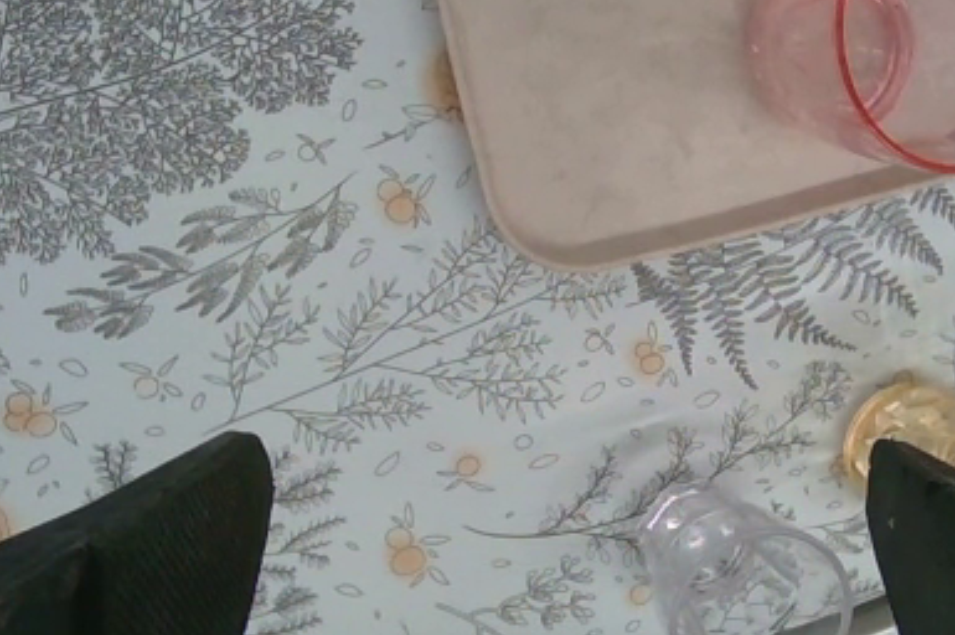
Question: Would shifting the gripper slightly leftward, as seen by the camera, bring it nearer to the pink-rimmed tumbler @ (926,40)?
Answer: No

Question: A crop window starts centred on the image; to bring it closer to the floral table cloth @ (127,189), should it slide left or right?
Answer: Left

